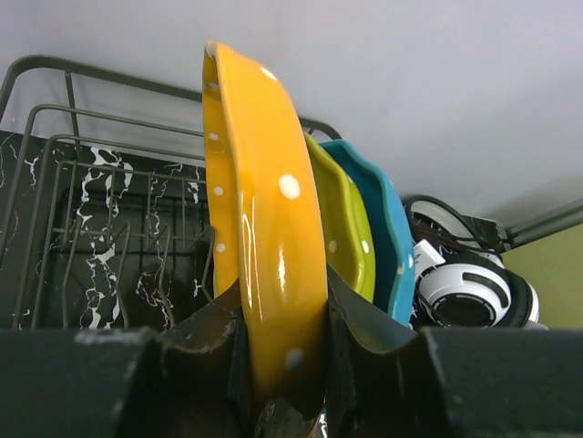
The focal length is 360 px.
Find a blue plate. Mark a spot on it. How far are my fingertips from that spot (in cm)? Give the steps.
Where the fingertips would meet: at (290, 269), depth ≈ 14.9 cm
Blue plate: at (389, 225), depth ≈ 19.7 cm
Forward = object depth - fingertip depth = 19.7 - 14.9 = 4.8 cm
Right of the fingertips ≈ 5.4 cm
Down from the fingertips ≈ -1.8 cm
Straight-line distance = √(forward² + right² + down²) = √(4.8² + 5.4² + (-1.8)²) = 7.4 cm
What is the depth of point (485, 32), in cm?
25.6
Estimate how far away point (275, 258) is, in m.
0.092
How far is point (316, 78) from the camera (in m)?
0.281
